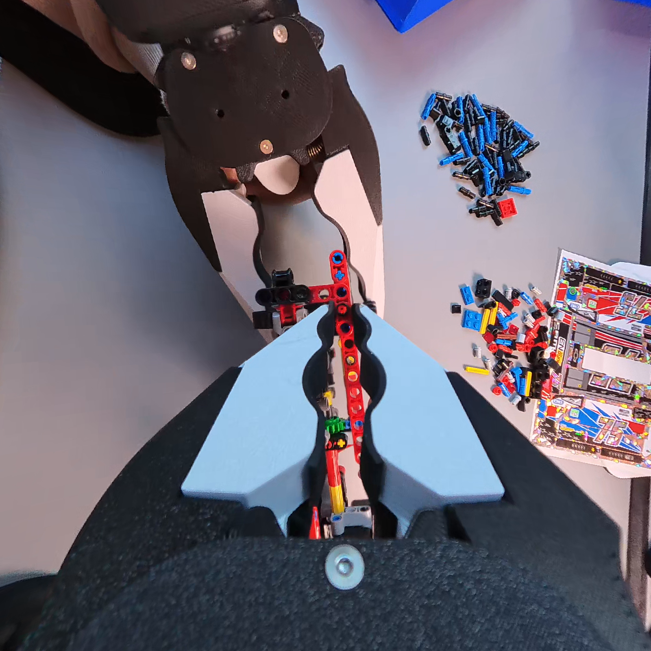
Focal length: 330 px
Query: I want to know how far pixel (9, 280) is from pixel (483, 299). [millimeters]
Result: 358 mm
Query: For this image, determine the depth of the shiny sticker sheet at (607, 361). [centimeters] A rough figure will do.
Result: 32 cm
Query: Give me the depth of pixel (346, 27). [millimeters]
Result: 289 mm
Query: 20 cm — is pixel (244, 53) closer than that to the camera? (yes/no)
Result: yes
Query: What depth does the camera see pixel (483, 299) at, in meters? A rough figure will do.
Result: 0.30 m
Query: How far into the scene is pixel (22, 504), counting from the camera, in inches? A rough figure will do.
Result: 9 in
